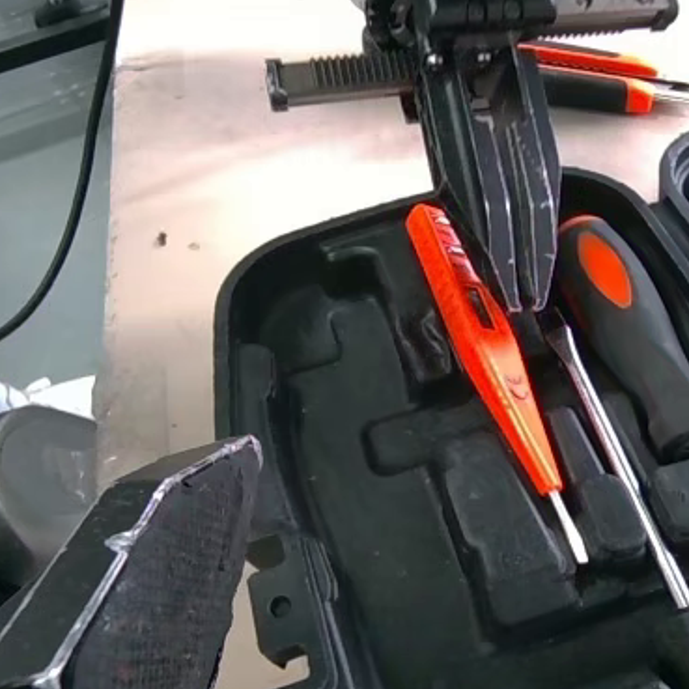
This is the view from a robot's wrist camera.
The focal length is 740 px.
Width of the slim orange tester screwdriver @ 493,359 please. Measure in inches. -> Around 0.6 in, I'd say.
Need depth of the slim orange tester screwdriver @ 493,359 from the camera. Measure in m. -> Close to 0.194 m.
